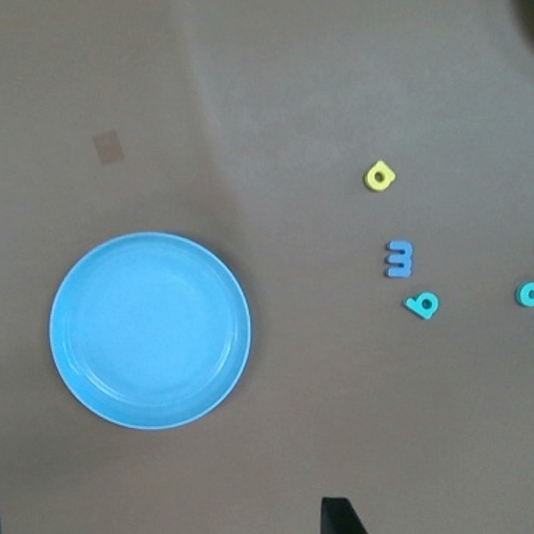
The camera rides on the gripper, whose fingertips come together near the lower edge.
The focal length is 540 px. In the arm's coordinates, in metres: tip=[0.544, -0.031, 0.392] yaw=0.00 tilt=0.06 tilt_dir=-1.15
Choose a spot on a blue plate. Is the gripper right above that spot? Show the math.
Blue plate: pixel (151, 323)
Where the gripper would land: (177, 311)
Error right in the picture ≈ -0.027 m
Error up in the picture ≈ -0.012 m
Picture right, in the arm's axes = (cos(yaw), sin(yaw)) = (cos(0.00), sin(0.00)) = (1.000, 0.000)
Picture up, in the arm's axes = (-sin(yaw), cos(yaw)) = (0.000, 1.000)
Move = error right × picture right + error up × picture up = -0.027 × (1.000, 0.000) + (-0.012) × (0.000, 1.000) = (-0.027, -0.012) m
Goal = tip + move = (0.544, -0.031) + (-0.027, -0.012) = (0.517, -0.043) m
Distance to move = √((-0.027)² + (-0.012)²) = 0.030 m
Lined up (within 0.02 m)? 0.030 ≥ 0.02, so no
